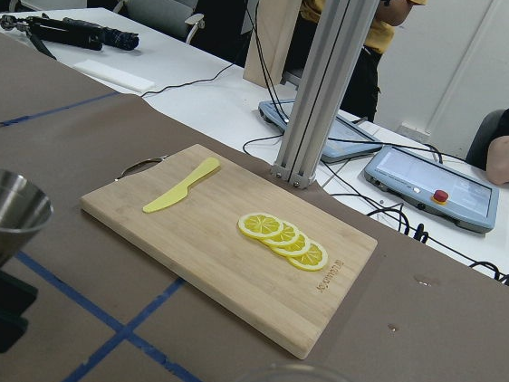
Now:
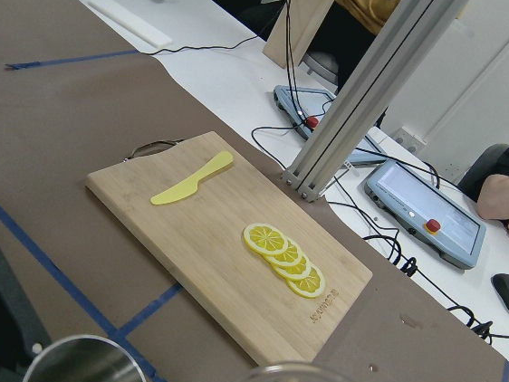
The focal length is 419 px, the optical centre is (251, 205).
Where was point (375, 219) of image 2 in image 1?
[381, 202]
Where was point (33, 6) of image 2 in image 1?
[17, 73]
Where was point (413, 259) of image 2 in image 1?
[421, 226]
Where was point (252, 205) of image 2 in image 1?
[243, 199]
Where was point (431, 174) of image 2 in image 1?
[432, 152]
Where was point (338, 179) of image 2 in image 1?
[336, 173]
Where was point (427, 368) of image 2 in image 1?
[452, 320]
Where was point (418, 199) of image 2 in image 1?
[421, 176]
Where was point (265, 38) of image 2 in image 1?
[242, 64]
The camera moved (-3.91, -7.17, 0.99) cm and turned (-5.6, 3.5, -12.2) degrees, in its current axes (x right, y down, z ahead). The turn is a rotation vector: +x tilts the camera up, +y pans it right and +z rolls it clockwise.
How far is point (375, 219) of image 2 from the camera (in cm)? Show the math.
Match in image 1: (381, 202)
Lens distortion: small
Without the rotation = (381, 202) rotated by (5.6, -3.5, 12.2) degrees = (356, 186)
Parallax in y = 186 - 219 = -33 px
Pixels from centre = 186 - 205 = -19 px
Depth = (focal length × move down - pixels from centre × move ahead) / parallax = (419 × (-7.17) - (-19) × 0.99) / (-33) = (-3004.23 - (-18.81)) / (-33) = -2985.42 / (-33) = 90.5 cm
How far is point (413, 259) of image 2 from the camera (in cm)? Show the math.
Match in image 1: (421, 226)
Lens distortion: small
Without the rotation = (421, 226) rotated by (5.6, -3.5, 12.2) degrees = (388, 217)
Parallax in y = 217 - 259 = -42 px
Pixels from centre = 217 - 205 = 12 px
Depth = (focal length × move down - pixels from centre × move ahead) / parallax = (419 × (-7.17) - 12 × 0.99) / (-42) = (-3004.23 - 11.88) / (-42) = -3016.11 / (-42) = 71.8 cm
